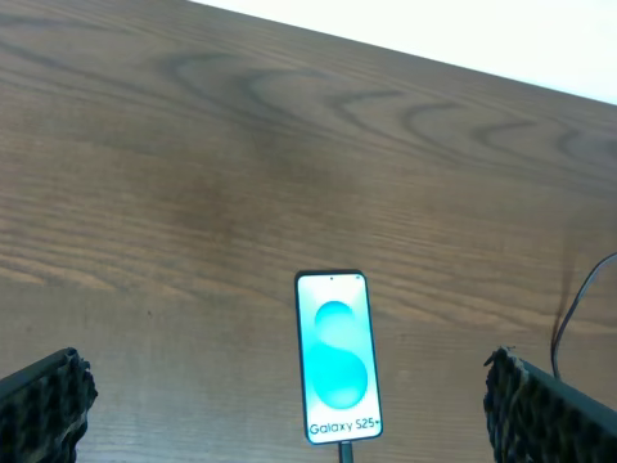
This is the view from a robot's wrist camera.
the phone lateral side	right
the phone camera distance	41 cm
